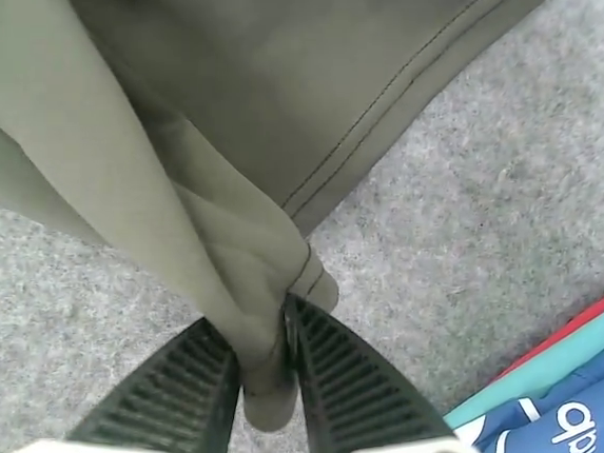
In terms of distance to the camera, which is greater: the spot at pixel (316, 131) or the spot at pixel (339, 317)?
the spot at pixel (339, 317)
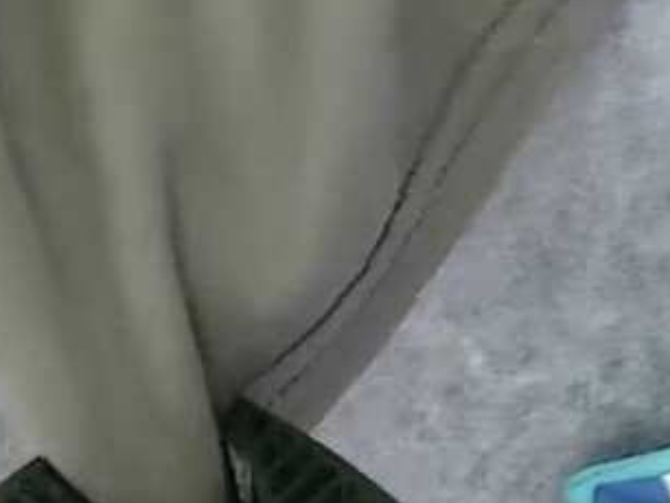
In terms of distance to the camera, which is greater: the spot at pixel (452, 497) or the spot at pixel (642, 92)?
the spot at pixel (452, 497)
